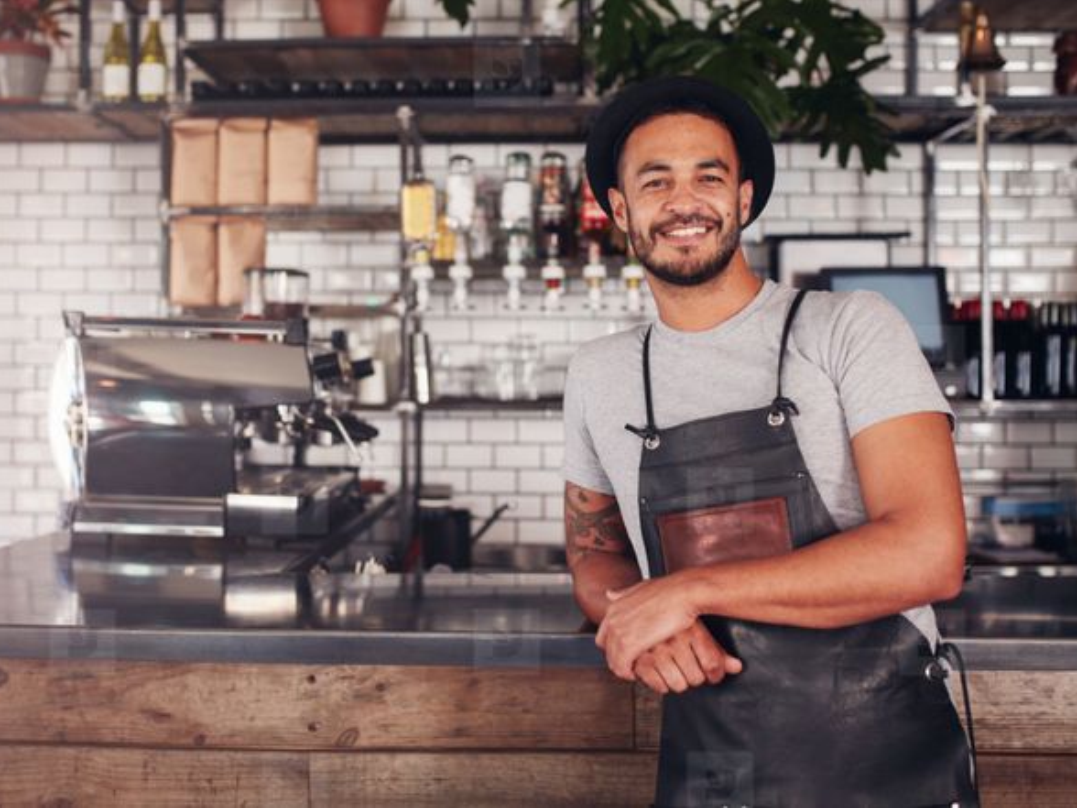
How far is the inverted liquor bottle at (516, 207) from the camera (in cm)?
406.6
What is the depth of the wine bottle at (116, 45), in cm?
419.9
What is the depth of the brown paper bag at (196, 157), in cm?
408.2
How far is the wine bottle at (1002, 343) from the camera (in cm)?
415.6
